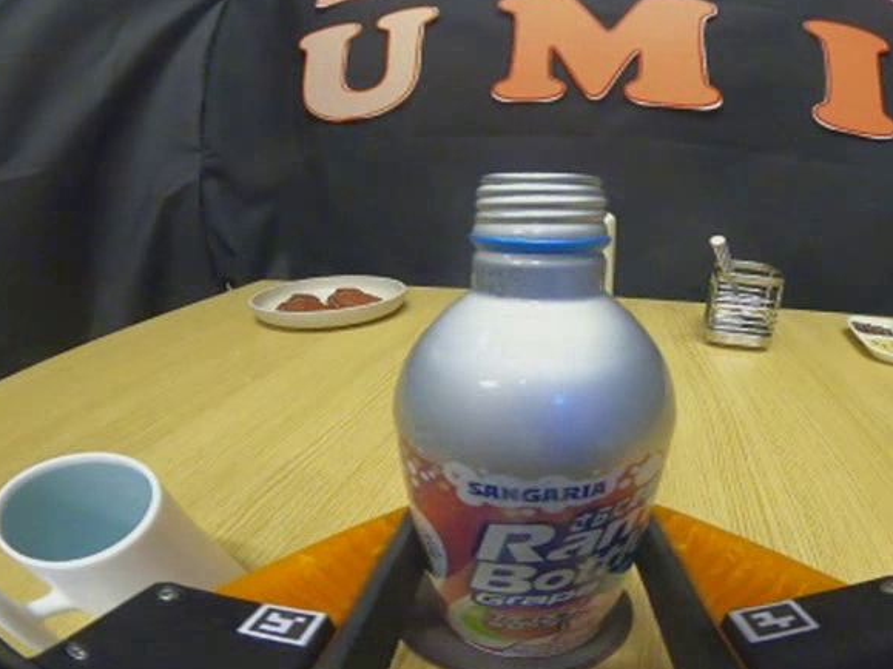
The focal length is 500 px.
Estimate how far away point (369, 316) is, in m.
0.669
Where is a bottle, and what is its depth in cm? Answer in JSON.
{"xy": [532, 404], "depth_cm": 9.8}
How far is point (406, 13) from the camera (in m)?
0.807
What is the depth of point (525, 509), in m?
0.103
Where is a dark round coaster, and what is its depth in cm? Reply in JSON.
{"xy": [435, 643], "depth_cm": 16.2}
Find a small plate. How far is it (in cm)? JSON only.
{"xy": [298, 319], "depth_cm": 62.8}
